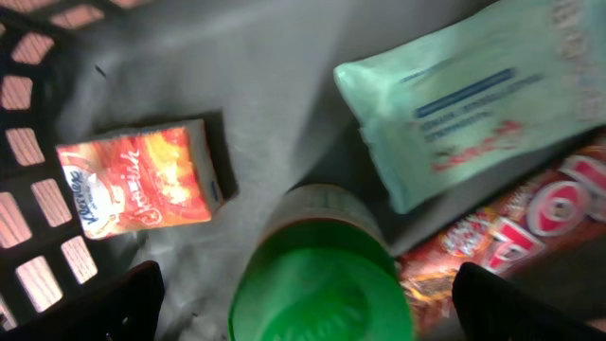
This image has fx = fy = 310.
Operator: In the camera's view, should the gripper head right or left to get from the orange-red packet at (139, 175) to the red snack packet at (545, 217)?
Robot: right
Operator: If the arm swaps the places of the red snack packet at (545, 217) and the orange-red packet at (139, 175), which way does the red snack packet at (545, 217) travel in the image, right or left?
Robot: left
